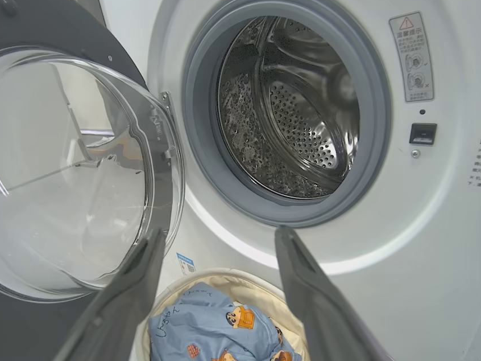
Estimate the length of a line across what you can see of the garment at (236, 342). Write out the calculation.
Physical size ≈ 21.2 cm
Opposite edges: (150, 342), (288, 342)
Size in the image = 288 − 150 = 138 px
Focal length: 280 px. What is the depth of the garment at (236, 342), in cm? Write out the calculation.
Depth = focal length × physical size / size in the image = 280 × 21.2 / 138 = 43.0 cm
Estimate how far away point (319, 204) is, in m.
0.412
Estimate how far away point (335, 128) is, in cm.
68.1
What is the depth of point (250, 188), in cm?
55.5
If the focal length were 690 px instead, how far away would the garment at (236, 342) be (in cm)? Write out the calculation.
Depth = focal length × physical size / size in the image = 690 × 21.2 / 138 = 106.0 cm
